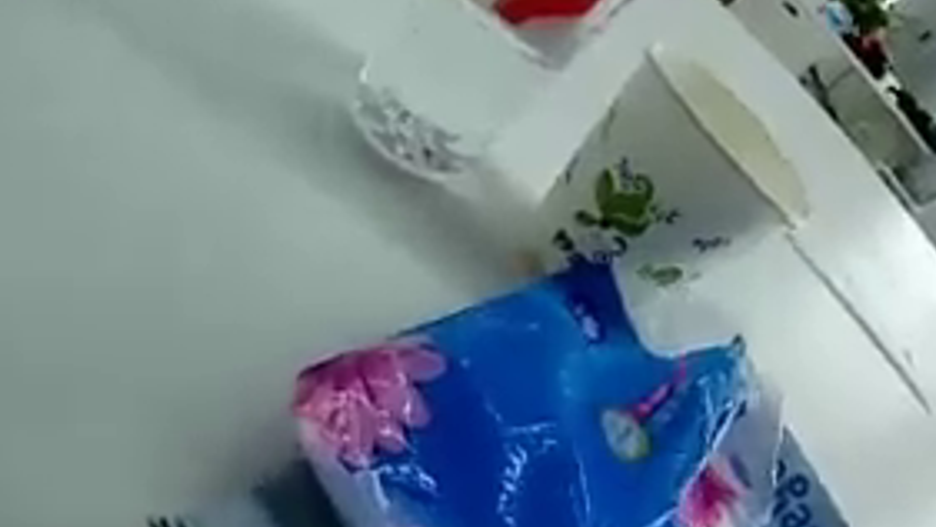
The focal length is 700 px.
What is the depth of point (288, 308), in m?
0.17
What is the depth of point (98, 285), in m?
0.14
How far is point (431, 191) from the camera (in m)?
0.23
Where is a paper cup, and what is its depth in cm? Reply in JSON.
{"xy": [681, 178], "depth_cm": 19.0}
